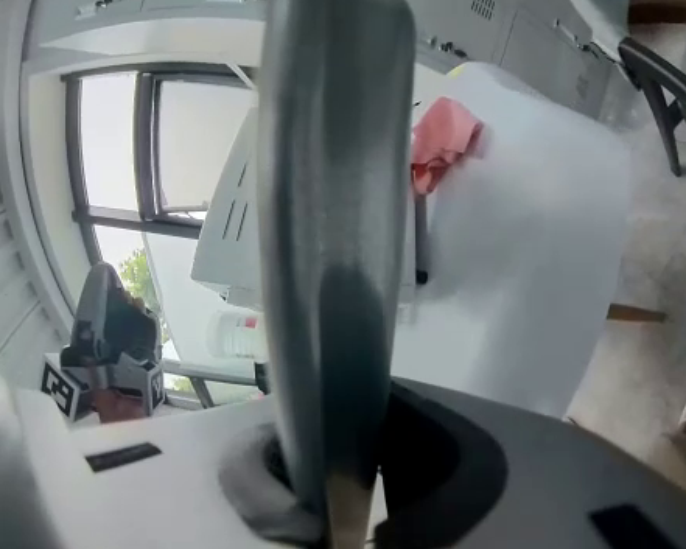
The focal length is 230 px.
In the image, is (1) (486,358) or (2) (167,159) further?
(2) (167,159)

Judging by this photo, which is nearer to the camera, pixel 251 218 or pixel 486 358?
pixel 486 358

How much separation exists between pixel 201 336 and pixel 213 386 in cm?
81.9

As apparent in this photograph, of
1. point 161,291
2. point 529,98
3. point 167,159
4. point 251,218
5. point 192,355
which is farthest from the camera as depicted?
point 192,355

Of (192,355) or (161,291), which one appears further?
(192,355)

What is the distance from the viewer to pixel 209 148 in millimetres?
1211

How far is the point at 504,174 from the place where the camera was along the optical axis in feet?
0.566

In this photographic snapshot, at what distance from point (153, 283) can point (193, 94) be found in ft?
4.450

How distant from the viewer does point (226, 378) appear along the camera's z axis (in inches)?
88.25

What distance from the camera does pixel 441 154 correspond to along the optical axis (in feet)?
0.816

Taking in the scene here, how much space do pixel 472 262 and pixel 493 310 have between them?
5.4 centimetres

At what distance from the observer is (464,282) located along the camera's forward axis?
0.216 metres

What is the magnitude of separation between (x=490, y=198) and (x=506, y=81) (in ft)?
0.498

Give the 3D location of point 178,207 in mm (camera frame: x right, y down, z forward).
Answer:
(-1069, -412, 1334)

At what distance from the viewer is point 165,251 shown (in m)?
1.426

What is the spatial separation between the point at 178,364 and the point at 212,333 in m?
1.569

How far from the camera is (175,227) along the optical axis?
1.274 m

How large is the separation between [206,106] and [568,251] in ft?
5.360

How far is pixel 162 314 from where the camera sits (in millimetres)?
1769

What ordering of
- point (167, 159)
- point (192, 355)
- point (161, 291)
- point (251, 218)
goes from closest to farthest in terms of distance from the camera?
point (251, 218)
point (167, 159)
point (161, 291)
point (192, 355)

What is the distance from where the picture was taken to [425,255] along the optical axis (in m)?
0.282

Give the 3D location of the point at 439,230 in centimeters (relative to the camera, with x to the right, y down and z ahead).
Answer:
(11.4, -5.2, 26.1)

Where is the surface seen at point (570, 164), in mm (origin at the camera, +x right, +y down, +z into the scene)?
(162, -78, 113)
